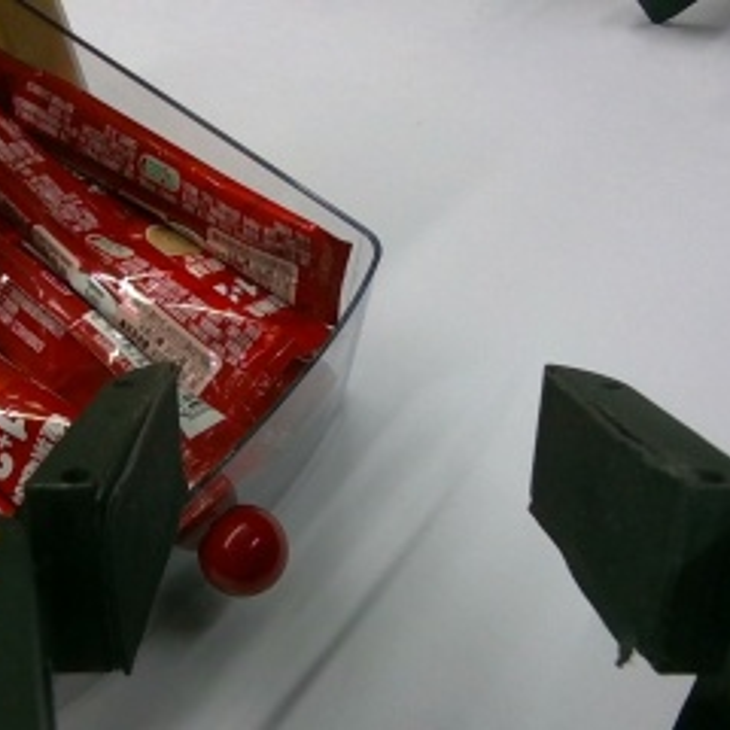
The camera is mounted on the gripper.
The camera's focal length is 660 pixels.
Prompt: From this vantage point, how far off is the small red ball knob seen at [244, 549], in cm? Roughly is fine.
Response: 12

